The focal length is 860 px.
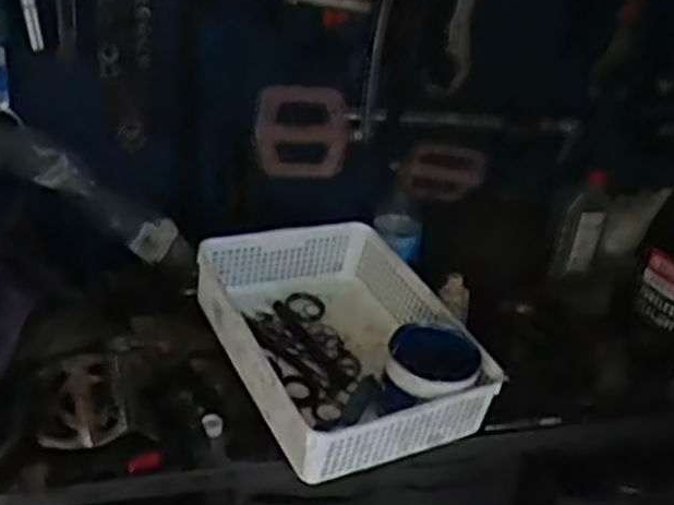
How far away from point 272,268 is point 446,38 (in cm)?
41.9

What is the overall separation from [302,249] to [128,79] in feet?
1.000

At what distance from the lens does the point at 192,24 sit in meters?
1.122

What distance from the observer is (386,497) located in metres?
0.970

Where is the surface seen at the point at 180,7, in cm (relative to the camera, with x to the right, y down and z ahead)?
(-19.8, -31.0, 110.1)

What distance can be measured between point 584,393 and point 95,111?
71.8 cm

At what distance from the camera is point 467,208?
1.084 m

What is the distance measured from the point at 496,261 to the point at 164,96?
1.603ft

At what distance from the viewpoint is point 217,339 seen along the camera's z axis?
102.6 cm

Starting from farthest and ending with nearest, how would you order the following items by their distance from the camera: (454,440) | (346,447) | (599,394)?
(599,394), (454,440), (346,447)

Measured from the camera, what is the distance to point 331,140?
0.936 meters

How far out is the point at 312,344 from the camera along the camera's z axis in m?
1.045

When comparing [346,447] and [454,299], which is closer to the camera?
[346,447]

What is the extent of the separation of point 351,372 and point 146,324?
10.11 inches

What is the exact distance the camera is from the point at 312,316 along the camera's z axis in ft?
3.603

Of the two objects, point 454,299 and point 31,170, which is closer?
point 31,170

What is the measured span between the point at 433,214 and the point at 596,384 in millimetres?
303

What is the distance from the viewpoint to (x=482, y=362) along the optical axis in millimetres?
955

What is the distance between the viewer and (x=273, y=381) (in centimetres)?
88.2

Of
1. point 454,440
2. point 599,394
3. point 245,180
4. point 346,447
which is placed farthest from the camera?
point 245,180

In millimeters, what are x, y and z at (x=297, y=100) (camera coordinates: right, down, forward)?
(-41, -157, 896)

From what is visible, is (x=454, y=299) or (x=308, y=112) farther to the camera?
(x=454, y=299)

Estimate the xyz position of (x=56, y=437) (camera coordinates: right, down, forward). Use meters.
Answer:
(-0.283, 0.187, 0.868)
